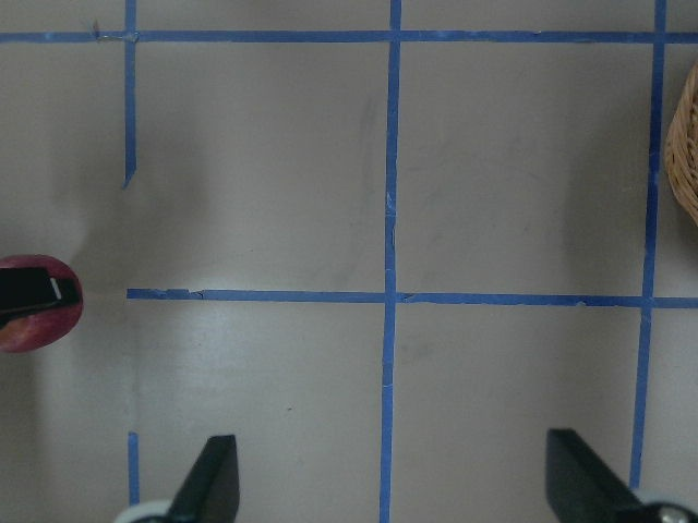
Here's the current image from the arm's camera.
* **depth to the surface at (578, 145):** 17.9 inches.
* **the surface at (398, 416) z distance from camera:** 18.9 inches.
* **the surface at (610, 281) distance from viewpoint:** 18.3 inches.
* **camera range to the surface at (491, 399):** 18.8 inches.
